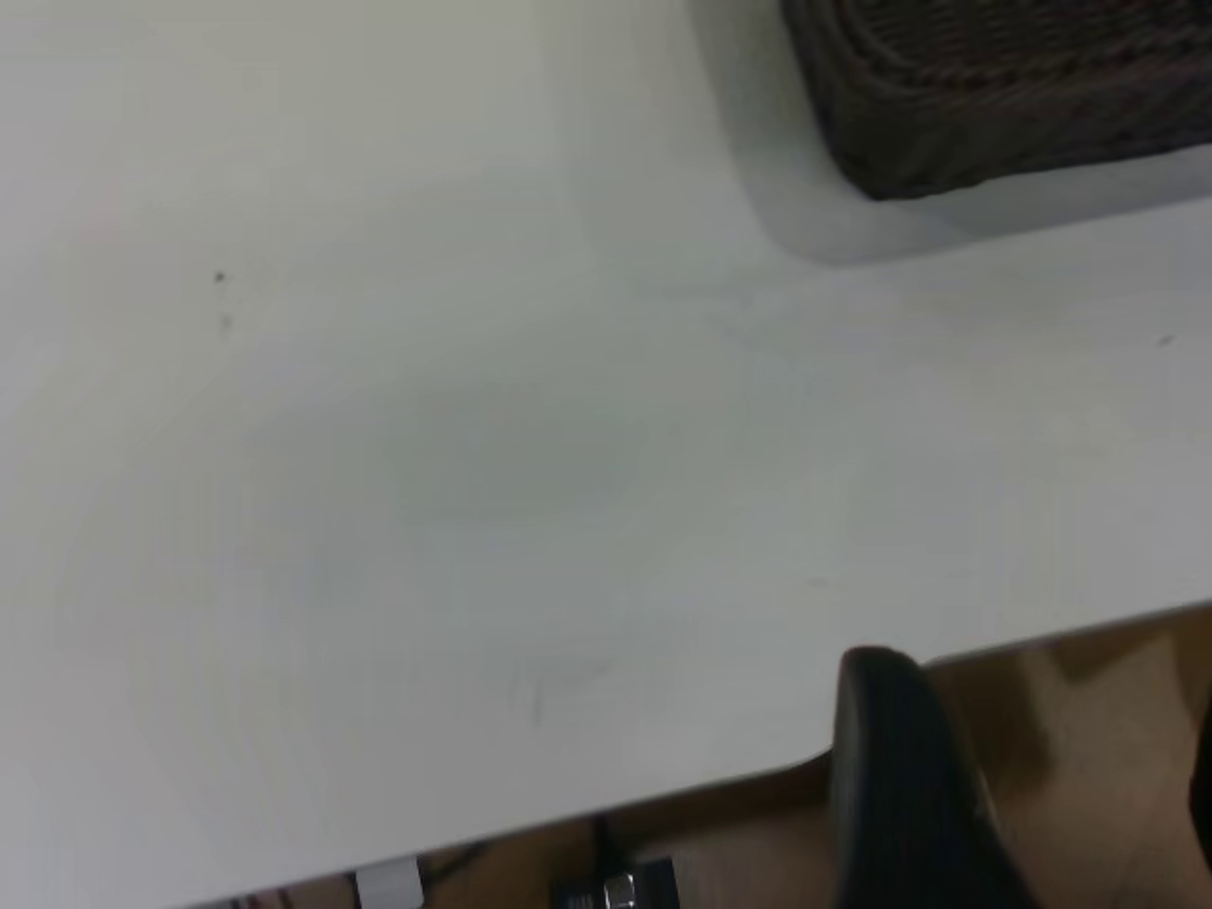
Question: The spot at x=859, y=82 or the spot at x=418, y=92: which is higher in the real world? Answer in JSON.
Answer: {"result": "spot at x=859, y=82"}

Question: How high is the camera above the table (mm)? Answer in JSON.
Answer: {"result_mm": 413}

